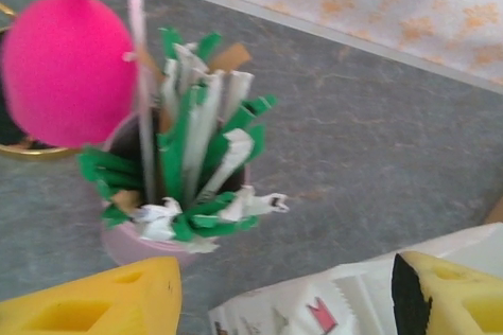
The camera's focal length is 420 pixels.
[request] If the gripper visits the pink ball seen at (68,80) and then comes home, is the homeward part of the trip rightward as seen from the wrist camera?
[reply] yes
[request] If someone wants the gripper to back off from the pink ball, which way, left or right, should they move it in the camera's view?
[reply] right
